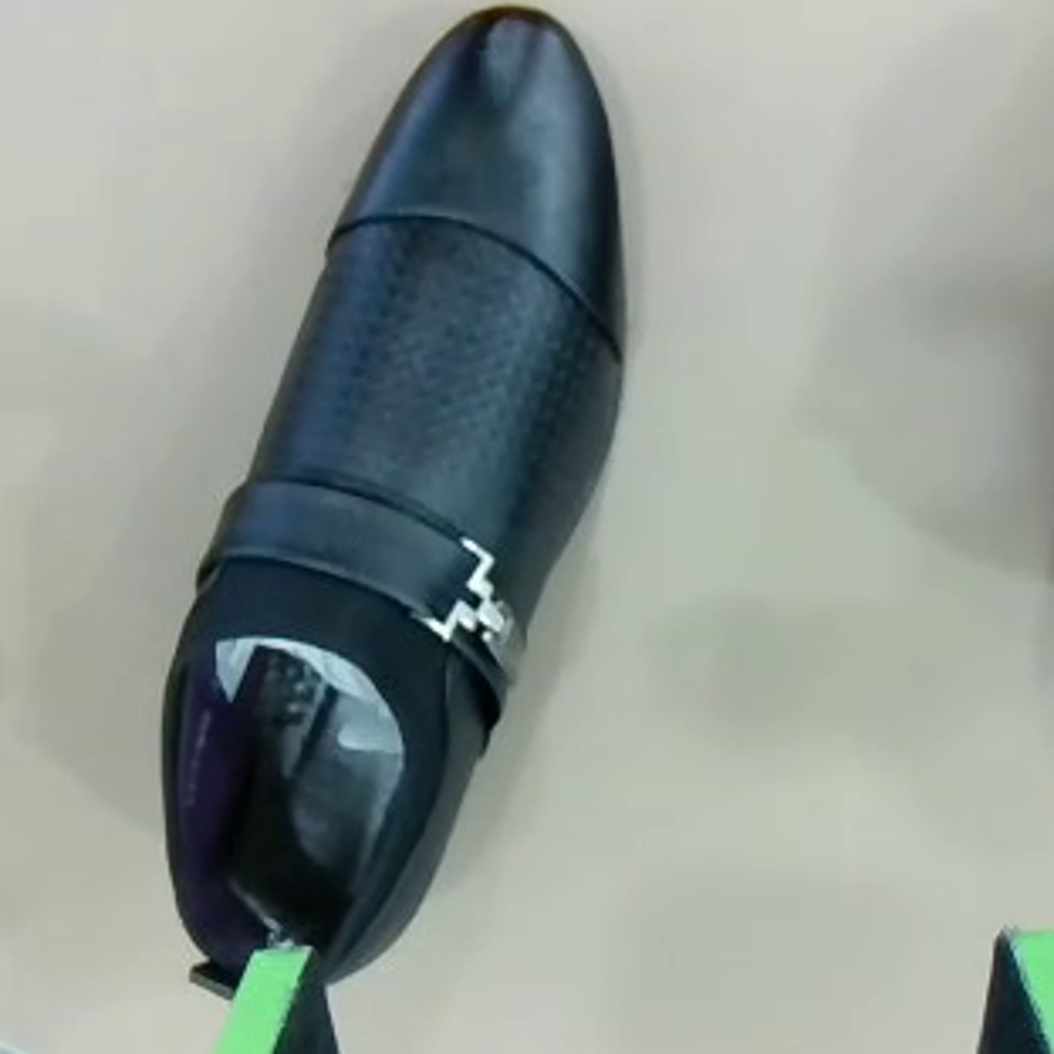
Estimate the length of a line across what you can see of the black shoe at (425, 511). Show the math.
Physical size ≈ 8.3 cm
Edges: (260, 447), (556, 563)
Size in pixels = √((556 − 260)² + (563 − 447)²) = 318 px
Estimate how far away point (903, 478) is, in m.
0.352
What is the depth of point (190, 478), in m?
0.363
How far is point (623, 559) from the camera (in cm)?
36.2
